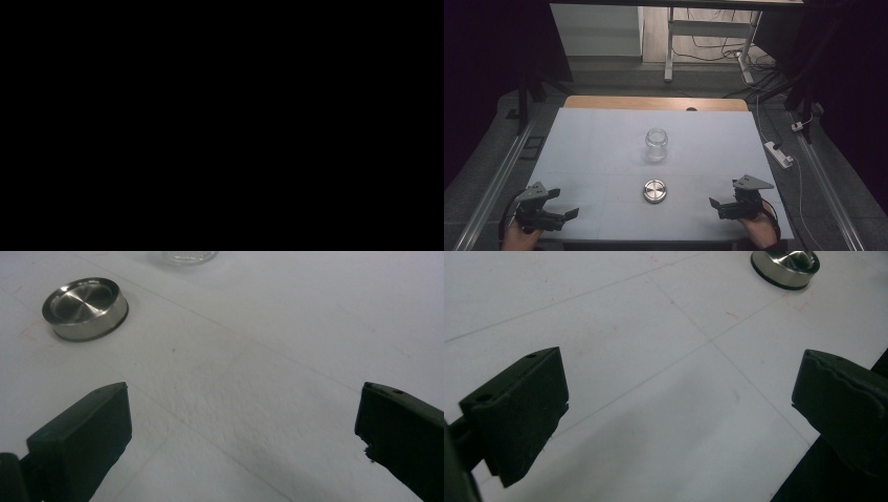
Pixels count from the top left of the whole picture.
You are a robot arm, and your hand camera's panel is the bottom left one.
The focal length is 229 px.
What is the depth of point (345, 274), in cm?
24.7
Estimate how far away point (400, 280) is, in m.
0.239
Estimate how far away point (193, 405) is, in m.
0.167
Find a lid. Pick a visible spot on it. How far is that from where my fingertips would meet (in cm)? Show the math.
Where the fingertips would meet: at (239, 389), depth ≈ 11.2 cm
Lid: at (85, 308), depth ≈ 20.9 cm
Forward = object depth - fingertip depth = 20.9 - 11.2 = 9.7 cm
Right of the fingertips ≈ -13.4 cm
Down from the fingertips ≈ -7.0 cm
Distance = √(forward² + right² + down²) = √(9.7² + (-13.4)² + (-7.0)²) = 18.0 cm
